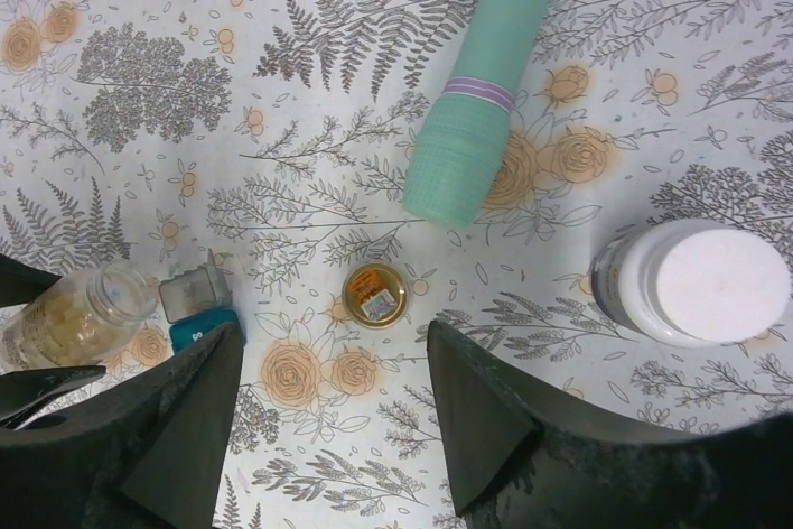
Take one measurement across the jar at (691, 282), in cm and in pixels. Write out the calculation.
Actual size ≈ 4.7 cm
Endpoints: (691, 219), (691, 346)
Apparent size = 346 − 219 = 127 px
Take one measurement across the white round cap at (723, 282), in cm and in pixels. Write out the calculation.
Actual size ≈ 3.8 cm
Endpoints: (723, 229), (723, 342)
Apparent size = 342 − 229 = 113 px
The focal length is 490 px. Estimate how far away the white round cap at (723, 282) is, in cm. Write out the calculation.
Depth = focal length × actual size ÷ apparent size = 490 × 3.8 ÷ 113 = 16.5 cm
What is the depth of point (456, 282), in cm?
27.3
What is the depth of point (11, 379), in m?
0.212
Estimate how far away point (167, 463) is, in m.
0.085
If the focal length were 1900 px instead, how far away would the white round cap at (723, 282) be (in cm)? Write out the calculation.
Depth = focal length × actual size ÷ apparent size = 1900 × 3.8 ÷ 113 = 63.9 cm
